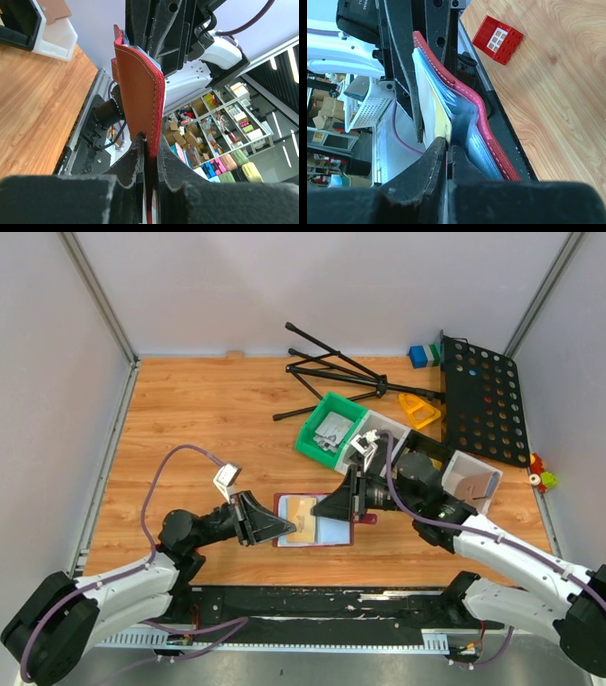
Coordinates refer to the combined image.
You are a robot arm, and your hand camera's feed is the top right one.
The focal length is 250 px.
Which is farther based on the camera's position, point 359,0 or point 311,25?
point 311,25

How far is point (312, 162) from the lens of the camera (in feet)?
13.88

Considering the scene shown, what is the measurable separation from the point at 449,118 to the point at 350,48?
1.003 ft

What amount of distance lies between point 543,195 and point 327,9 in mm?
745

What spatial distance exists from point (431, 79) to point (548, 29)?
0.33 meters

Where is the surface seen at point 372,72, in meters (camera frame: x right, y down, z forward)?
(-0.152, -0.072, 0.454)

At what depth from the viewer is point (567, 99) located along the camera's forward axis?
34.2 centimetres

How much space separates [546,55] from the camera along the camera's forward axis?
1.285ft

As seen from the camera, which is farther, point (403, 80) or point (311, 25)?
point (311, 25)

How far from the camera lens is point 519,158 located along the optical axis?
1.256 feet

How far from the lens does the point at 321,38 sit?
0.38m

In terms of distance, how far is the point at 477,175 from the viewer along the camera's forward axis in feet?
0.29

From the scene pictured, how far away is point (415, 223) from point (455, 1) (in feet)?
0.69

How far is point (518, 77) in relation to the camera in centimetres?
43.0

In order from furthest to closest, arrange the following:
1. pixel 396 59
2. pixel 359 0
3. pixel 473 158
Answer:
pixel 359 0 > pixel 396 59 > pixel 473 158

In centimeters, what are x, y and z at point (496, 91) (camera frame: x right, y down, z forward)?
(7.5, -3.8, 46.7)

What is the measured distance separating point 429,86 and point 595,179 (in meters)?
0.24

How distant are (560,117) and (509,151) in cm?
10.0

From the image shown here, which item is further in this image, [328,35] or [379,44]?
[328,35]

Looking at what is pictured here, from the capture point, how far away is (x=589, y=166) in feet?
0.96

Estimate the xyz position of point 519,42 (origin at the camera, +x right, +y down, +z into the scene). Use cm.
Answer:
(11.4, -12.5, 44.9)

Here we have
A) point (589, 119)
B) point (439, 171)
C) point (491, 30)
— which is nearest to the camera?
point (439, 171)

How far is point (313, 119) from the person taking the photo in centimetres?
399.7
